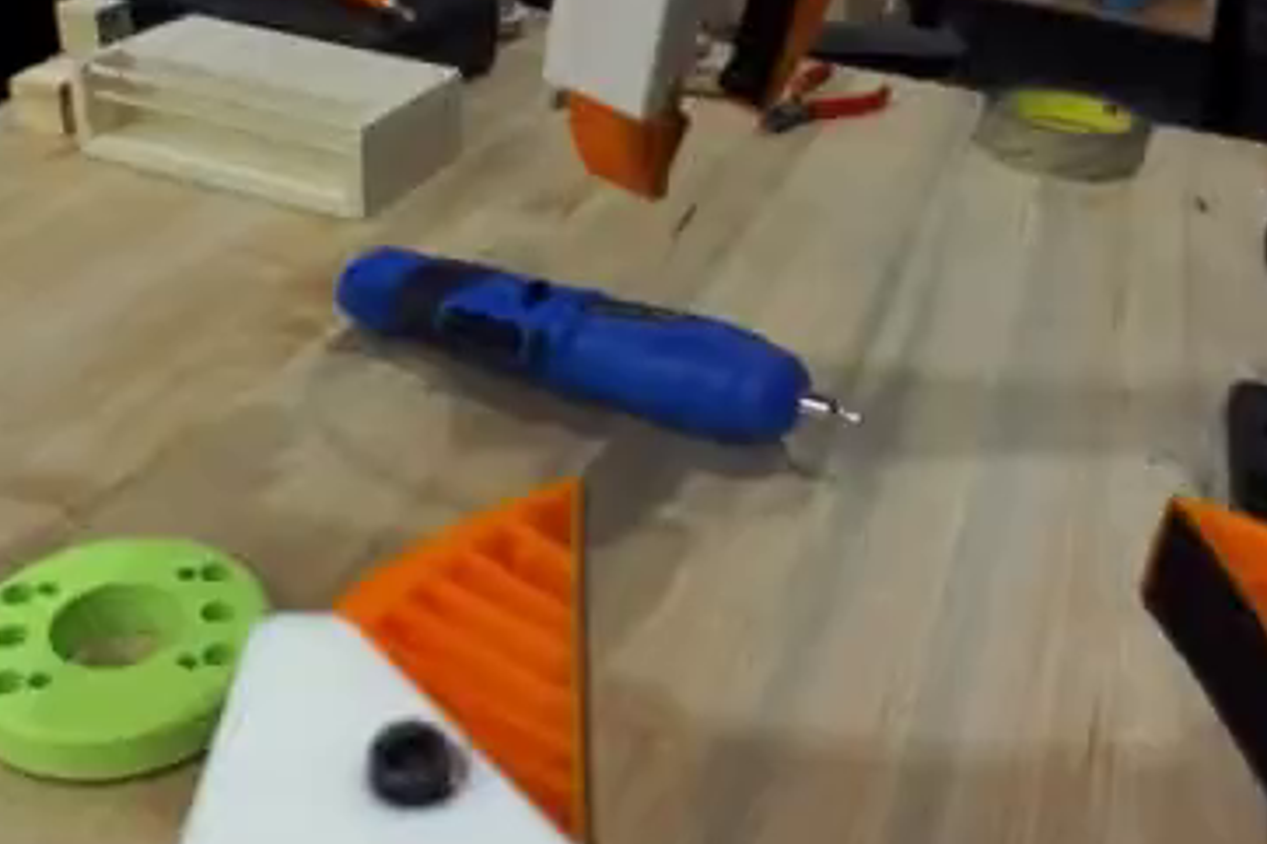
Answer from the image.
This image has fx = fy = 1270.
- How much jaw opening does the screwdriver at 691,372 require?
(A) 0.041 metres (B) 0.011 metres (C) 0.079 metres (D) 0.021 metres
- (A) 0.041 metres
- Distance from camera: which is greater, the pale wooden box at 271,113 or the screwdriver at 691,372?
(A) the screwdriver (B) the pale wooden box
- (B) the pale wooden box
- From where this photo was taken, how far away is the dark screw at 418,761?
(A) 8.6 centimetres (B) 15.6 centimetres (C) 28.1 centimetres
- (B) 15.6 centimetres
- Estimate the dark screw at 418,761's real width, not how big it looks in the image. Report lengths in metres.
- 0.011 metres
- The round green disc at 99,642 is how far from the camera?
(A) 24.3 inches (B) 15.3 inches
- (B) 15.3 inches
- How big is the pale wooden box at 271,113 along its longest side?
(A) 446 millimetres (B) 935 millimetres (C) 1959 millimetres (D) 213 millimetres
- (D) 213 millimetres
